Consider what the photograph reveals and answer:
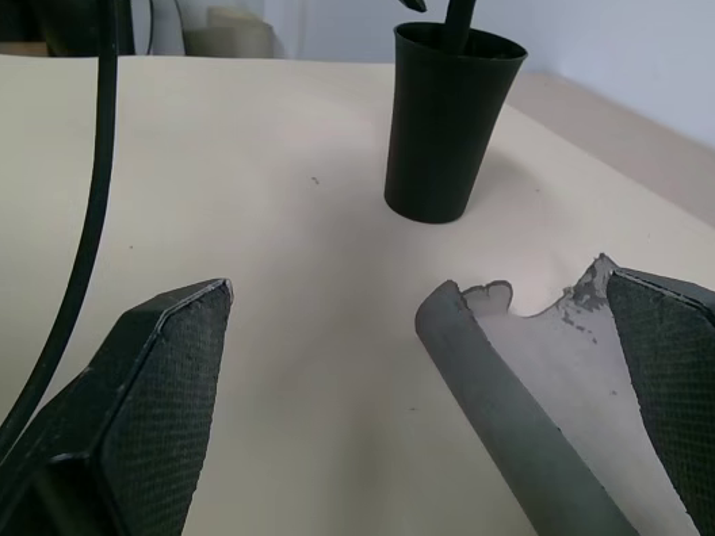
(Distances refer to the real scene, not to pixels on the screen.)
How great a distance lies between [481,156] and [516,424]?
0.201m

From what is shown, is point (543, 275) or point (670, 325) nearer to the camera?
point (670, 325)

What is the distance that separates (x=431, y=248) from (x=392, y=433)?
14.9cm

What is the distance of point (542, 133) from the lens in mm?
545

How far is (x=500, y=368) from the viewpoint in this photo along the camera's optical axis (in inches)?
8.41

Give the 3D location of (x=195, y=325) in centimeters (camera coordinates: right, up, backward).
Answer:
(-2.5, -0.9, -8.2)

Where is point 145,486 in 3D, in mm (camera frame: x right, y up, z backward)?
(-26, -26, -65)

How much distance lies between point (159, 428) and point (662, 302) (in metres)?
0.075

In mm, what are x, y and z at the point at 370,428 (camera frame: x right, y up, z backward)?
(5, -64, -214)

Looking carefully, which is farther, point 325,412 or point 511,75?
point 511,75

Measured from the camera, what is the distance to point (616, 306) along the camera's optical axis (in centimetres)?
9.7

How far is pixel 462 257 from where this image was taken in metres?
0.331

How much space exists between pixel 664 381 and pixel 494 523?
12.9 centimetres

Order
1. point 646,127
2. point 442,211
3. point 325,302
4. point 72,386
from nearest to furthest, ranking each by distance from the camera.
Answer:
point 72,386
point 325,302
point 442,211
point 646,127

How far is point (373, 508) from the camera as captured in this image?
0.185m

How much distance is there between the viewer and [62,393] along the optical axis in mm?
61

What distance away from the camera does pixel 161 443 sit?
0.227 feet

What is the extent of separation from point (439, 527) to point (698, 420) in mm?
131

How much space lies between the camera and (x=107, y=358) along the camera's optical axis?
65 mm

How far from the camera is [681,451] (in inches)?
3.00

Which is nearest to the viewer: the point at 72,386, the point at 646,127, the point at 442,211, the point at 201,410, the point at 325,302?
the point at 72,386

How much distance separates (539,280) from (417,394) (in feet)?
0.422
